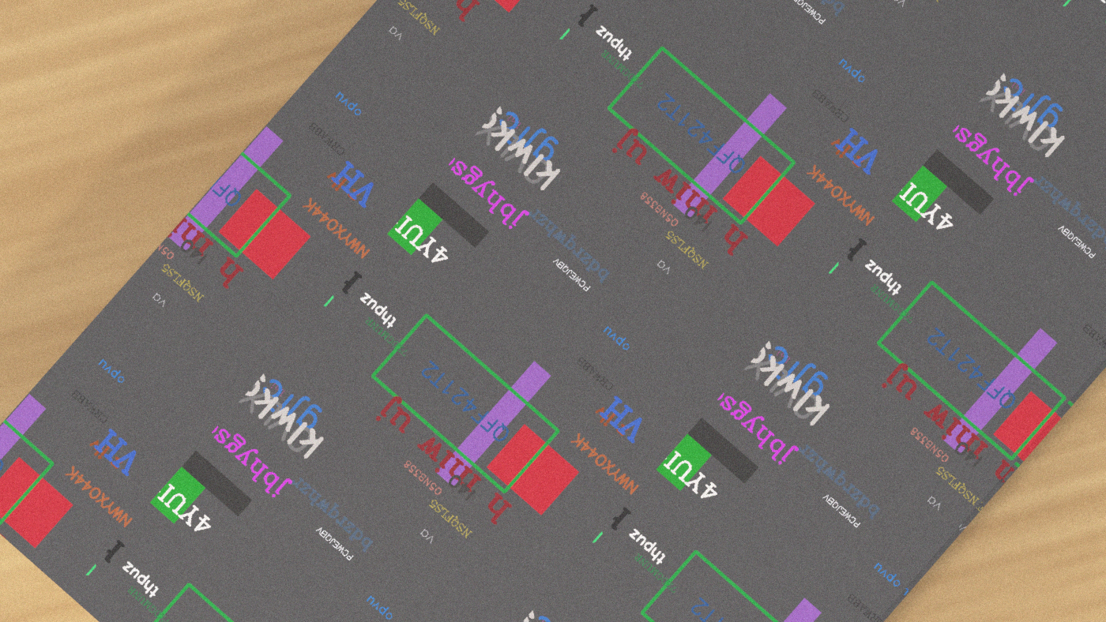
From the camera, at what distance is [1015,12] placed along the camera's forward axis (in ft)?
2.45

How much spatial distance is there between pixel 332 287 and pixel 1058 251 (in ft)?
0.41

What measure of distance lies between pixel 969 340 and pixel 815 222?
0.110ft

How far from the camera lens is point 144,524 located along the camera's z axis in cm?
74.4

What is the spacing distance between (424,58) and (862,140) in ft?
0.26

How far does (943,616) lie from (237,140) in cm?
15.2

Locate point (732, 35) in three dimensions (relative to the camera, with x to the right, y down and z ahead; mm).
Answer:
(31, -48, 748)

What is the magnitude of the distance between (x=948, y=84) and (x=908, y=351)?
47mm

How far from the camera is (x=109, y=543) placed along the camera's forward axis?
2.440 ft

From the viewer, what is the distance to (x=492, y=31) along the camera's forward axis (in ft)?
2.46

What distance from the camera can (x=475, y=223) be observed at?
0.75m

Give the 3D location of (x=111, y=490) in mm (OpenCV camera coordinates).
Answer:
(-77, 31, 744)

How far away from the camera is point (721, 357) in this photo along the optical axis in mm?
745

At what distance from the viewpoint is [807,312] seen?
745 millimetres

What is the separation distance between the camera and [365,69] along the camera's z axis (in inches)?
29.48

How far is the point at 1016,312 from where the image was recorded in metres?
0.74

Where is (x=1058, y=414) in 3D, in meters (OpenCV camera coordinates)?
(0.088, 0.018, 0.744)

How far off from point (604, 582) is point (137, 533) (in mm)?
81
